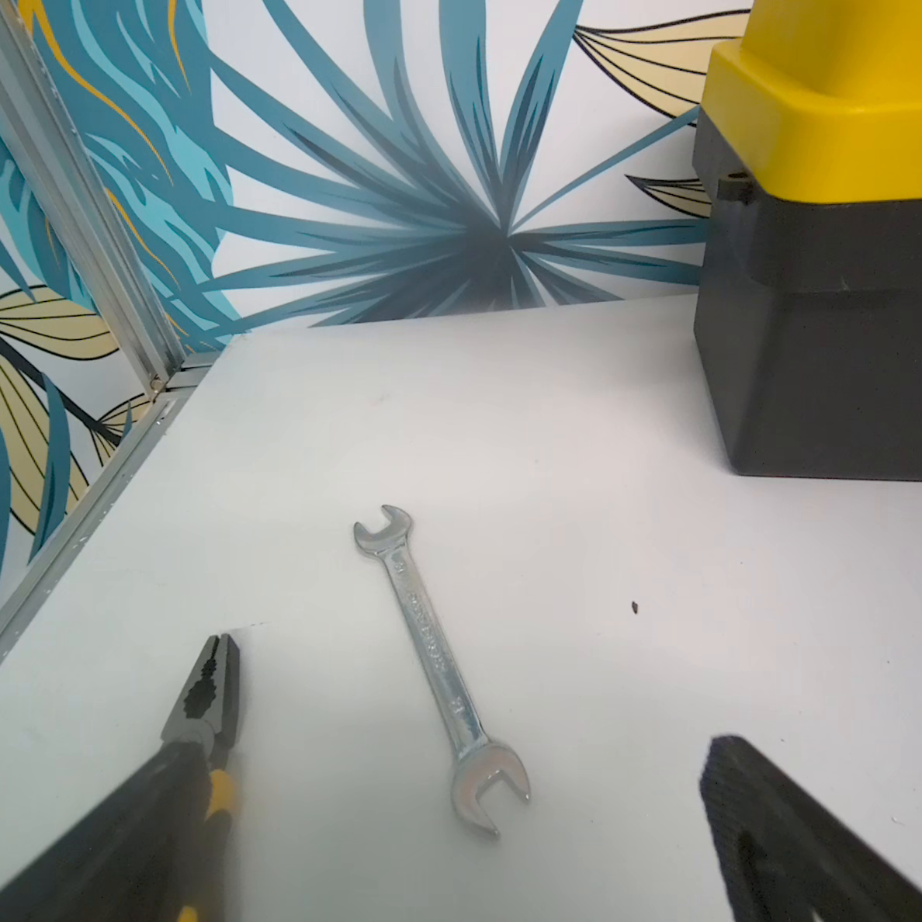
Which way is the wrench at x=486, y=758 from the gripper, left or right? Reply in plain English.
The wrench? right.
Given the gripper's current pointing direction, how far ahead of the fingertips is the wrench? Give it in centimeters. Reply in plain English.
About 5.7 cm.
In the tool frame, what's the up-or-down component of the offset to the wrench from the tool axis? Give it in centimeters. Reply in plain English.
Just 8.2 cm down.
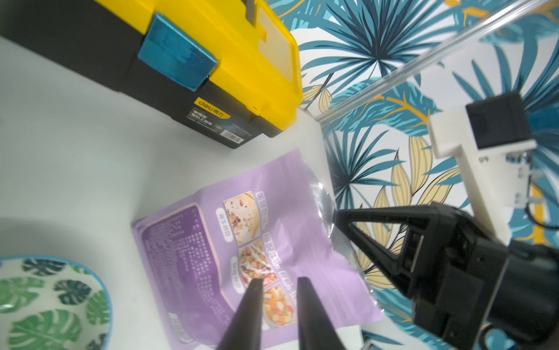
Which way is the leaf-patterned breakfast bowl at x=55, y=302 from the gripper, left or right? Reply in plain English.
The leaf-patterned breakfast bowl? left.
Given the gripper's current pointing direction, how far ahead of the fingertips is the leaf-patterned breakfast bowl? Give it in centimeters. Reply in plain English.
About 4.7 cm.
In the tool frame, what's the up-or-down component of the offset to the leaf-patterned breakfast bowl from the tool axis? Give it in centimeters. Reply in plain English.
Just 8.9 cm down.
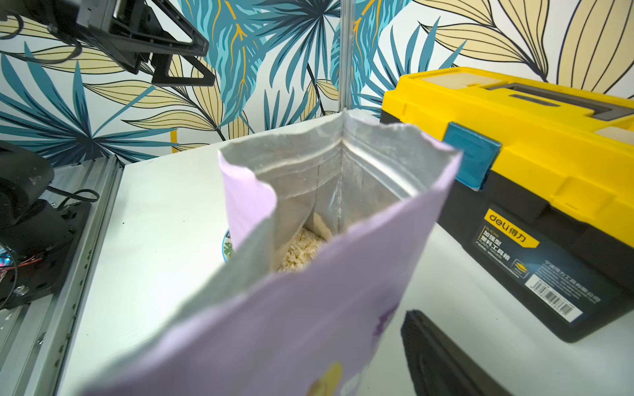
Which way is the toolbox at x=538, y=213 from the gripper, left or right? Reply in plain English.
The toolbox? right.
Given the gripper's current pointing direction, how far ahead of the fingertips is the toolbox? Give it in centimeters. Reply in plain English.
About 12.0 cm.
